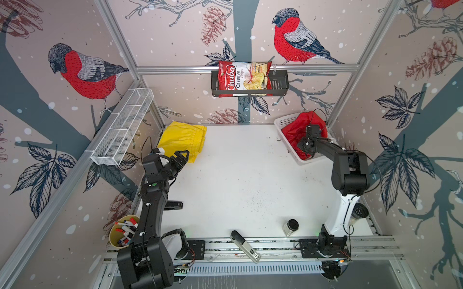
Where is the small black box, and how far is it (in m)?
(178, 205), 0.841 m
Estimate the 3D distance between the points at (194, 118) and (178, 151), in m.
0.550
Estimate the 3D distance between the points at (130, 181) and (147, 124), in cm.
37.0
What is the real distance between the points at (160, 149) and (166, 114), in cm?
53.1
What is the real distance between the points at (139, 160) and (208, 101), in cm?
54.9
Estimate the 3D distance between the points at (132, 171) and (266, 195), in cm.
73.5
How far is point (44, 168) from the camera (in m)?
0.524
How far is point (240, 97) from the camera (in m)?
1.148
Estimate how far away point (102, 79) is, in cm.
76.4
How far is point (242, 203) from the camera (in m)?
0.880
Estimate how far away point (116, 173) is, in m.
0.832
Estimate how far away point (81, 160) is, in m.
0.616
